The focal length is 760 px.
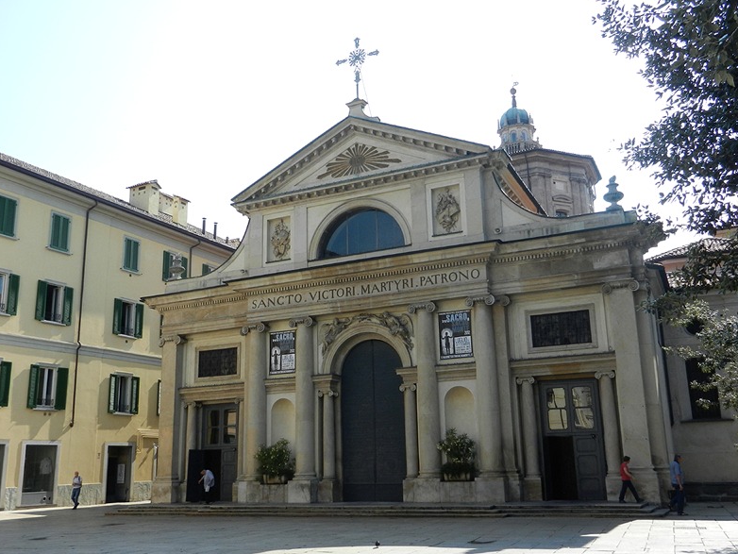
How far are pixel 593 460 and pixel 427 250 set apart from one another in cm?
760

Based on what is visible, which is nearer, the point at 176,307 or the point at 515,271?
the point at 515,271

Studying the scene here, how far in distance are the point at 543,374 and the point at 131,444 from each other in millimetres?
19171

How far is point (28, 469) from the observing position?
28.4 m

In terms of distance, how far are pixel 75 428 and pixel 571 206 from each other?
26929 mm

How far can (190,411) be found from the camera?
87.7 ft

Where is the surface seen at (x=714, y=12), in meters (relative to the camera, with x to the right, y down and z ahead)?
(3.44, -2.63, 7.56)

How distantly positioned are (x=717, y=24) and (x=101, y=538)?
15.4 metres

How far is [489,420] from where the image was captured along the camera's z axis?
70.3ft

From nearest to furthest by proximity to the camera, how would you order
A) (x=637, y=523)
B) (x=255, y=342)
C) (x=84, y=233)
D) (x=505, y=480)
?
(x=637, y=523), (x=505, y=480), (x=255, y=342), (x=84, y=233)

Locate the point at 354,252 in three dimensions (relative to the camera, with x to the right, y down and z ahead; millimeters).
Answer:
(-487, -820, 25345)

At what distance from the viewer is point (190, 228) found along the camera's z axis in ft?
132

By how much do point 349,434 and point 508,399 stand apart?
543 cm

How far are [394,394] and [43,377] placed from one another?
14.4 metres

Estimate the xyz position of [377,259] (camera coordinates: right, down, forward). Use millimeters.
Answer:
(249, -556, 23501)

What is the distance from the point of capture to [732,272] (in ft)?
33.1

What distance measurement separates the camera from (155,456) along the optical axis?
111ft

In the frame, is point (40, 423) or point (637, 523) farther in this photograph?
point (40, 423)

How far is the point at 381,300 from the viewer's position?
77.9 ft

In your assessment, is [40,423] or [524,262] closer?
[524,262]

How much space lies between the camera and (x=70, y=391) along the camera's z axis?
30040 mm

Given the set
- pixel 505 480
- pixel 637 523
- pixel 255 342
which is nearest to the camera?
pixel 637 523

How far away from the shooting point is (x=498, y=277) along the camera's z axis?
22552mm
